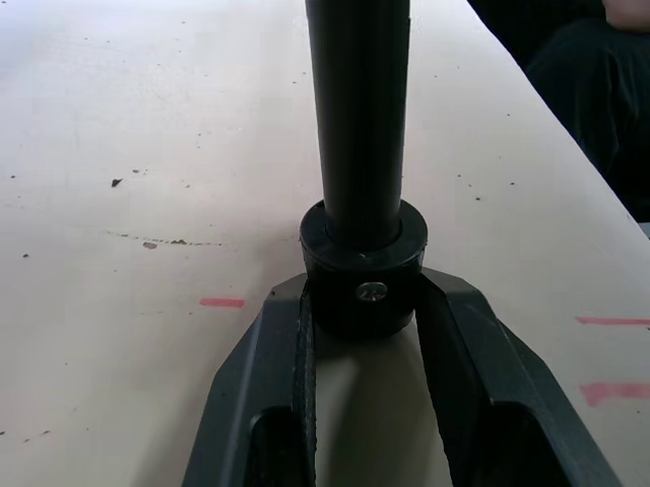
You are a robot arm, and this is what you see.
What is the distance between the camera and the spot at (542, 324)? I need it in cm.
around 10.7 centimeters

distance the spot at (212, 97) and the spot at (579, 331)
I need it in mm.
around 171 millimeters

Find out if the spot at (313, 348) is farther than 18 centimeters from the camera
no

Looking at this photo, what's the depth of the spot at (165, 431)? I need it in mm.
around 84 millimeters

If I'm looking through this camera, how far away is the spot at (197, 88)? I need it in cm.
around 19.1 centimeters

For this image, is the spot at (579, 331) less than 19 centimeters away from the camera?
yes

